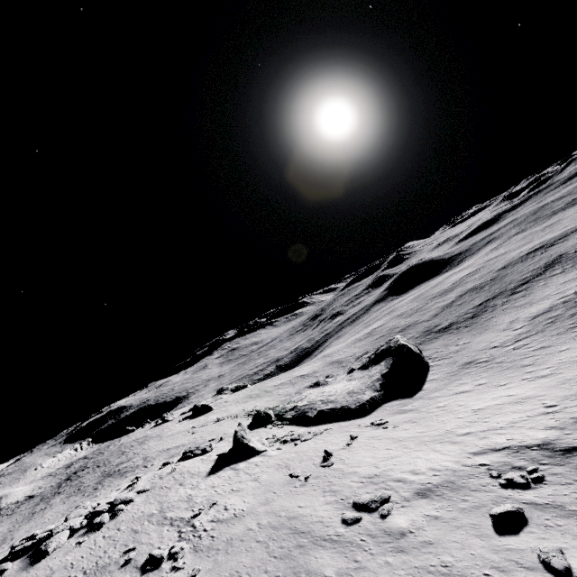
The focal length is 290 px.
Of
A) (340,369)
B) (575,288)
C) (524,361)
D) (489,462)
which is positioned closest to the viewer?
(489,462)

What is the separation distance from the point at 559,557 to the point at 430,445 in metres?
10.7

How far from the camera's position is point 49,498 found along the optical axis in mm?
49250

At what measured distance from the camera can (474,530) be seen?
12.1 meters

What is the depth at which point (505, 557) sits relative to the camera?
10555 millimetres

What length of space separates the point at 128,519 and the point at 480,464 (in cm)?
2348

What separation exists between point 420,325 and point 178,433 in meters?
56.8

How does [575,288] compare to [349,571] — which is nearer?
[349,571]

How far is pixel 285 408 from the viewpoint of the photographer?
145ft

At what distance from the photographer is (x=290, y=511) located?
17.0 m

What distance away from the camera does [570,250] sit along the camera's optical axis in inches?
2201

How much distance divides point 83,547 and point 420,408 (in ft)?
94.1

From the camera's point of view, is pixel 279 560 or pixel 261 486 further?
pixel 261 486

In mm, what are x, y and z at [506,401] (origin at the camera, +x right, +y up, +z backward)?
(17240, -8959, -22844)

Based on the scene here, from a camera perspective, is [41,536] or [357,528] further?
[41,536]

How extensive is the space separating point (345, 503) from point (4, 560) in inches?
919

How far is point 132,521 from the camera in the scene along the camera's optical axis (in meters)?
20.0

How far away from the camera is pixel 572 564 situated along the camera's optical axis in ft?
31.7

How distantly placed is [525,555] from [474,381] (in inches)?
911

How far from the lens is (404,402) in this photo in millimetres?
33469

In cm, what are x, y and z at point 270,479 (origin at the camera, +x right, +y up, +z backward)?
(-132, -1427, -2159)

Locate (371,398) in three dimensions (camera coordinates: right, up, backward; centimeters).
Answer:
(1048, -1388, -3625)

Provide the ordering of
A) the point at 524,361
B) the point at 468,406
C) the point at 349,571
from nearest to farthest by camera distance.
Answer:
the point at 349,571 → the point at 468,406 → the point at 524,361
